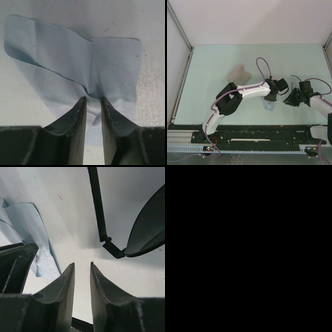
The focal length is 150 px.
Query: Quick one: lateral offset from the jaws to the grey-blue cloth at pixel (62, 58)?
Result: For the grey-blue cloth at pixel (62, 58): 2.8 cm to the left.
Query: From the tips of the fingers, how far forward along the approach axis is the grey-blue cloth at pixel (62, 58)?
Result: Roughly 2.0 cm ahead of the tips.
